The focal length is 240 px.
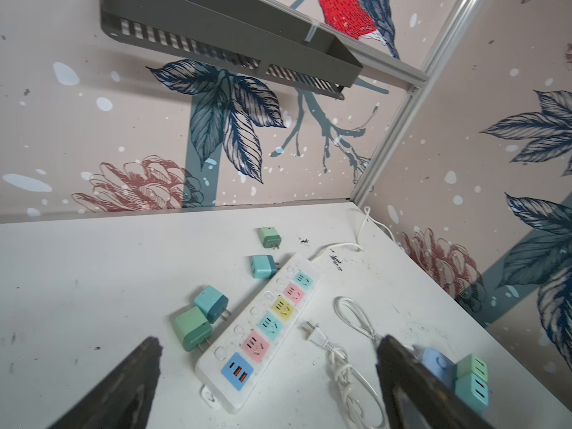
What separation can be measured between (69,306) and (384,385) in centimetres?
43.3

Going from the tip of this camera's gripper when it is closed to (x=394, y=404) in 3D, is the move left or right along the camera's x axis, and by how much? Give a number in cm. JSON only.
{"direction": "right", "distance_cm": 4.5}

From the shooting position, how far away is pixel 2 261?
13.40 inches

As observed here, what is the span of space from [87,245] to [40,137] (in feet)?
0.62

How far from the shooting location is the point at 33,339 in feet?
0.95

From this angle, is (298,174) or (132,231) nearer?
(132,231)

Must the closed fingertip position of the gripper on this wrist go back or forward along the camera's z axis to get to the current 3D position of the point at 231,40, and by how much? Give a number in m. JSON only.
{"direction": "forward", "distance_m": 0.209}

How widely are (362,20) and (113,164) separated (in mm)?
629

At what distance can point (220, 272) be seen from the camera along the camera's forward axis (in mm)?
474

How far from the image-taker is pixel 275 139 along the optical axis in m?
0.64

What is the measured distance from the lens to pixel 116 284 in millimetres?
380

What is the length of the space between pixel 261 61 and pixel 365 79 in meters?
0.44

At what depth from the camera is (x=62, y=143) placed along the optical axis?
40.1 centimetres

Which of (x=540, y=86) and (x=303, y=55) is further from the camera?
(x=540, y=86)

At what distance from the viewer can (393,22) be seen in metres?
0.61

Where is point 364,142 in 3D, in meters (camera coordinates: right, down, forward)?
(0.258, -0.225, 0.825)

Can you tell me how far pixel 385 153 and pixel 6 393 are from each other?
0.98m

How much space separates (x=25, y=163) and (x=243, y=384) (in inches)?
19.83

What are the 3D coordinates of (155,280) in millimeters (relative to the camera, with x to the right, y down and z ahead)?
(-232, 108, 411)

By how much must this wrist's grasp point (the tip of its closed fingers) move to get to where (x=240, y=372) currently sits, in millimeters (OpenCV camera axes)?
(-54, 152, 234)

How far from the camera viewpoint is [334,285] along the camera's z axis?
0.56 metres

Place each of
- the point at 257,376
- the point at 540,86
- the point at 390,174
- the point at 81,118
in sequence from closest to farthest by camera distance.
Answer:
the point at 257,376
the point at 81,118
the point at 540,86
the point at 390,174

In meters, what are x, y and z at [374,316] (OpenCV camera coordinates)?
(0.187, 0.203, 0.537)

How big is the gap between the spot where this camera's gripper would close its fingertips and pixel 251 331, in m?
0.31

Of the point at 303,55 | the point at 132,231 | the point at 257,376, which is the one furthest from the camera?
the point at 132,231

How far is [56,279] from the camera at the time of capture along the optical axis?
13.79 inches
